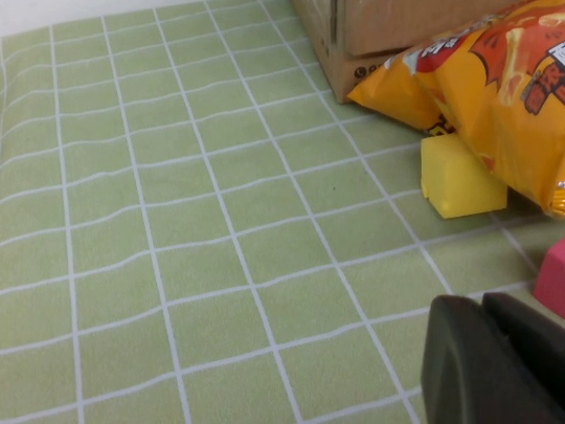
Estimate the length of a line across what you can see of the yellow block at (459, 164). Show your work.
True span: about 4.7 cm
Opposite edges: (455, 134), (468, 215)
Span in pixels = sqrt((468 - 455)^2 + (215 - 134)^2) = 82 px
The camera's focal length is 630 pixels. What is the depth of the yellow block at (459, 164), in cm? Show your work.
Depth = focal length * true span / span in pixels = 630 * 4.7 / 82 = 36.1 cm
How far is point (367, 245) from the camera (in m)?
0.36
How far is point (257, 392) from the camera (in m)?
0.30
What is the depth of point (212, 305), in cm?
34.1
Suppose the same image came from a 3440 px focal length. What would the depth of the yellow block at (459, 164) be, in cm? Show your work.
Depth = focal length * true span / span in pixels = 3440 * 4.7 / 82 = 197.2 cm
